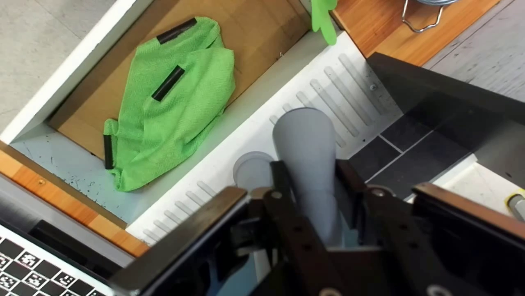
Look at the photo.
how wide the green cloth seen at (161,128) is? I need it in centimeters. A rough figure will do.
11 cm
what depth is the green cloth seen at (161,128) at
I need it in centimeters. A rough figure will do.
37 cm
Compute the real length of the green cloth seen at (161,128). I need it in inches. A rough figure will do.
9 in
